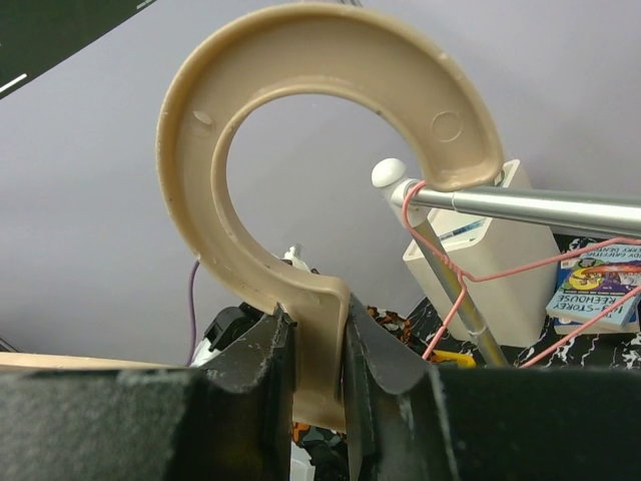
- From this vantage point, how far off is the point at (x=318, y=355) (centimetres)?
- approximately 12.2 cm
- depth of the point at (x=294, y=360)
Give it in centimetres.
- approximately 8.7 cm
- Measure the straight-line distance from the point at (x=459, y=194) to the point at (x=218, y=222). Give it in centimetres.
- approximately 20.5 cm
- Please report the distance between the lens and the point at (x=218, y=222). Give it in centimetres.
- approximately 11.4 cm
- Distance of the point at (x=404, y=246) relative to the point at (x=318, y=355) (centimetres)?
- approximately 101.4 cm
